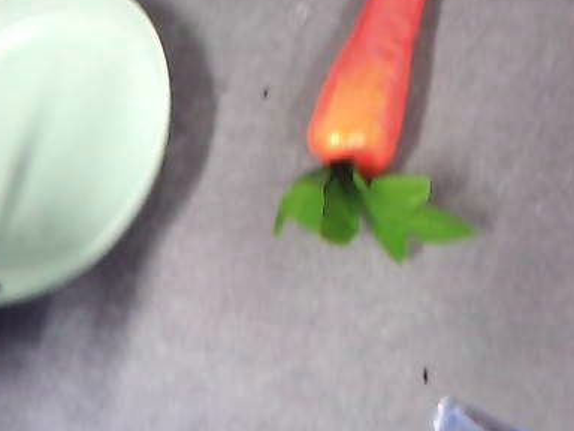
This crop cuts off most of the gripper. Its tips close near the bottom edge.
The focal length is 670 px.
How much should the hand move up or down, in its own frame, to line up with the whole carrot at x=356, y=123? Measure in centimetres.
Up: 3.2 centimetres.
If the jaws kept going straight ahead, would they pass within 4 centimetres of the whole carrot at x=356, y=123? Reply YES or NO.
NO.
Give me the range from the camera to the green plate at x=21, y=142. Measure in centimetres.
40.8 centimetres.
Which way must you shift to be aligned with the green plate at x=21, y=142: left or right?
Left.
